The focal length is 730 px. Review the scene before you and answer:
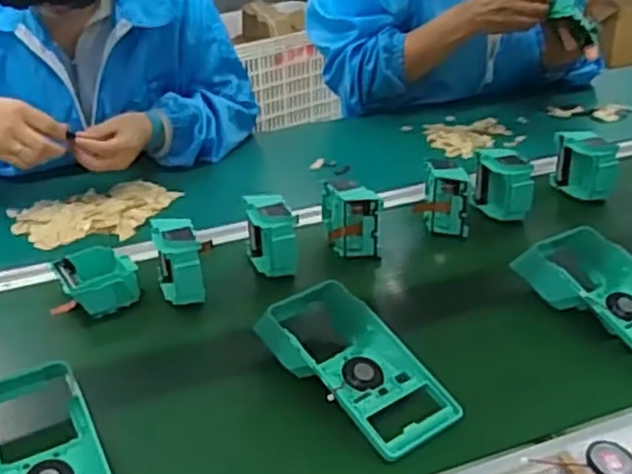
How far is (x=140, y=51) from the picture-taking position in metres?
1.03

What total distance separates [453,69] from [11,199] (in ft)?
2.42

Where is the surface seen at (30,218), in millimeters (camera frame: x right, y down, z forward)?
(-365, -24, 920)

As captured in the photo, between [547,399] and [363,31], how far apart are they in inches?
29.52

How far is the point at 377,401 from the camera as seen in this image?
1.893ft

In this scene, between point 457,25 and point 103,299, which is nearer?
point 103,299

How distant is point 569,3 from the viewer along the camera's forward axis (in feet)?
3.54

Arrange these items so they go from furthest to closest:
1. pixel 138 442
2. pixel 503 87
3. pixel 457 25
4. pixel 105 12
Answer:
pixel 503 87 → pixel 457 25 → pixel 105 12 → pixel 138 442

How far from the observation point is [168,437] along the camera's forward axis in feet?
1.98

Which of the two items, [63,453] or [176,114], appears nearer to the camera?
[63,453]

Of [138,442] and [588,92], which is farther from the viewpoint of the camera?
[588,92]

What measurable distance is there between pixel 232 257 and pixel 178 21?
427 millimetres

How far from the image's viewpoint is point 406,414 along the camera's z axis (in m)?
0.57

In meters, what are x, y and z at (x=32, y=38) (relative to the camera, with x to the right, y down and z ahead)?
(-0.379, -0.266, 0.971)

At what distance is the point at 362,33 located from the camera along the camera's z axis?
1.20m

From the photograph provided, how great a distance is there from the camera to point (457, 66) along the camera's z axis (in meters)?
1.23

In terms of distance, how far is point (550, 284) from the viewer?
2.301 feet

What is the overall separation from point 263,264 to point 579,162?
43.3 cm

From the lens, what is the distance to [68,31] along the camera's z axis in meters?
1.01

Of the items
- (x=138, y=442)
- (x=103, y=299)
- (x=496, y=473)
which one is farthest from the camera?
(x=103, y=299)

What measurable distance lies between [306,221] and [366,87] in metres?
0.44

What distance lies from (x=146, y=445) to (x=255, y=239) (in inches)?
11.61

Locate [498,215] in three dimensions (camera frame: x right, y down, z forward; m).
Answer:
(0.223, -0.026, 0.895)
